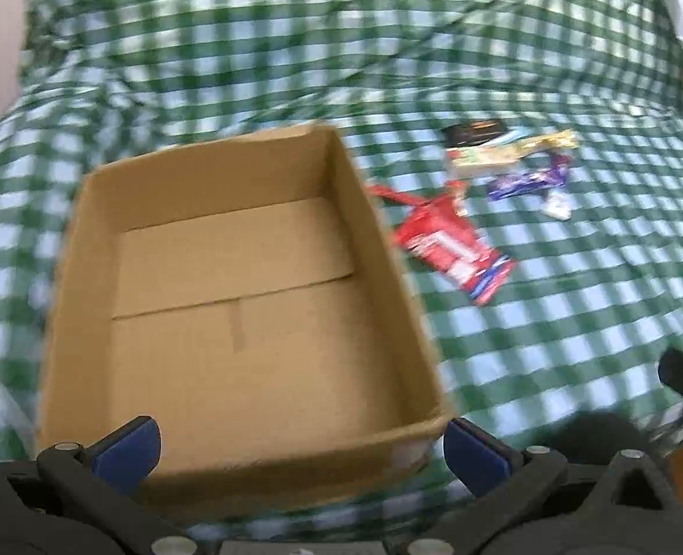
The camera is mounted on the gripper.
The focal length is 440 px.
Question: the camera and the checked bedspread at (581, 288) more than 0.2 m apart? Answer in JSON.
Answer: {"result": true}

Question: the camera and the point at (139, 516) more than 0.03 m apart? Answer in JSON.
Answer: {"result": true}

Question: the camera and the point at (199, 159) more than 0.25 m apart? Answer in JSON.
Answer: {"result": true}

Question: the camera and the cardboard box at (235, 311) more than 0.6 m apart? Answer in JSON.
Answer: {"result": false}

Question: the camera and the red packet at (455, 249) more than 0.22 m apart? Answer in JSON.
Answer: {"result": true}

